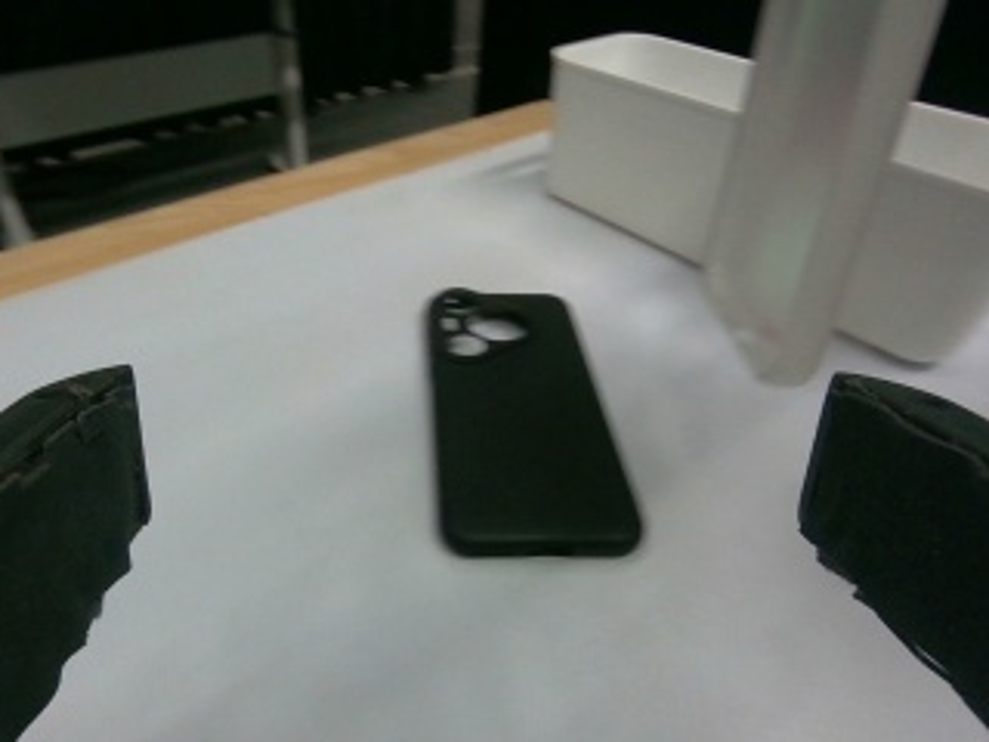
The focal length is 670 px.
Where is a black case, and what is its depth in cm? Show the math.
Pixel: (520, 422)
Edges: (432, 428), (605, 417)
Span in pixels = √((605 − 432)² + (428 − 417)²) = 173 px
Actual span ≈ 7.5 cm
Distance = focal length × actual span ÷ span in pixels = 670 × 7.5 ÷ 173 = 29.0 cm
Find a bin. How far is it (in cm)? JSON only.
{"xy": [947, 202], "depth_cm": 29.2}
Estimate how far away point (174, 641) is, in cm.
21.9
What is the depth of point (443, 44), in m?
2.576
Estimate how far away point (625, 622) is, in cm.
22.8
